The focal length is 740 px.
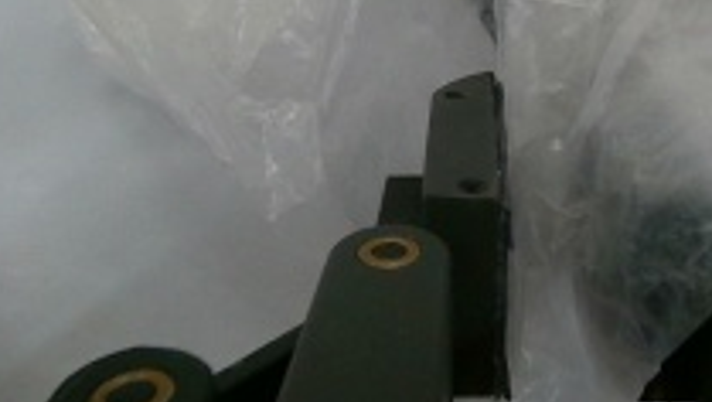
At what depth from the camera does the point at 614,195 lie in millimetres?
75

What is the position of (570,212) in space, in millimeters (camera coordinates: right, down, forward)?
(24, 1, 80)

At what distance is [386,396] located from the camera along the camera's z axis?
56 mm

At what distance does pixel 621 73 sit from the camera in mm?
74

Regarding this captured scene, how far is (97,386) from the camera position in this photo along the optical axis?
2.43 inches

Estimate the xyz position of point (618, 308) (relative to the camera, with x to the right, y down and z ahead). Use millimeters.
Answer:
(28, 11, 77)

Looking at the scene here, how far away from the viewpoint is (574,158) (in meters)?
0.079

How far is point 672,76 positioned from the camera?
69mm

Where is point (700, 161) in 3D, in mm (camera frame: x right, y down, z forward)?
(33, -4, 66)

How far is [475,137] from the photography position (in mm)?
83

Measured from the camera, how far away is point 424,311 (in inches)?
2.50

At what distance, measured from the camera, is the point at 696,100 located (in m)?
0.067
